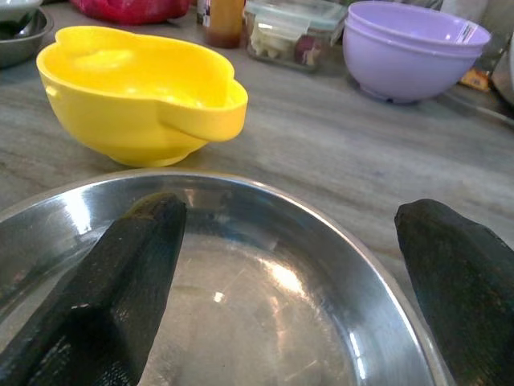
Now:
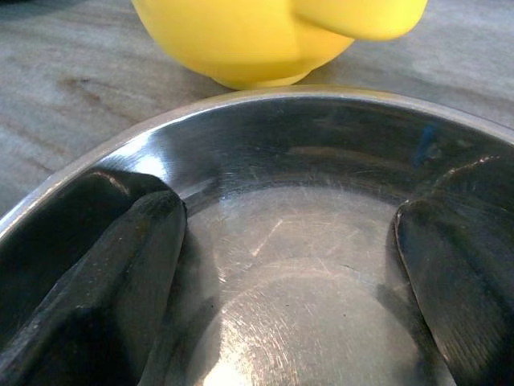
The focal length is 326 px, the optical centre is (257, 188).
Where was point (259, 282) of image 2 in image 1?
hidden
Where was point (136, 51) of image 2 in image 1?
[45, 130]
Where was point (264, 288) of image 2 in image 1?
hidden
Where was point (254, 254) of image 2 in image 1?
hidden
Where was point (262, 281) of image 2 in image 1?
hidden
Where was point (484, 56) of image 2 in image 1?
[302, 157]
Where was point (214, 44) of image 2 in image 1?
[108, 133]
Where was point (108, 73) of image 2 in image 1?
[16, 145]
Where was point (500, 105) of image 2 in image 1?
[306, 187]
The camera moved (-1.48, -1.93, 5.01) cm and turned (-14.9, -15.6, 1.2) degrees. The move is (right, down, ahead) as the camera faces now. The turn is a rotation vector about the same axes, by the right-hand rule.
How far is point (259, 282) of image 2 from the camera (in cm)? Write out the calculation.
Same point in image 1: hidden, so can't triangulate
Depth ~ 9.4 cm
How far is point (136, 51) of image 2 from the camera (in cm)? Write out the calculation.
Same point in image 1: (45, 130)
Lens distortion: small
With the camera's turn undone = (45, 130) rotated by (14.9, 15.6, -1.2) degrees = (142, 53)
Shift in x = 142 - 136 = 6 px, too small to triangulate
Depth ~ 16.6 cm
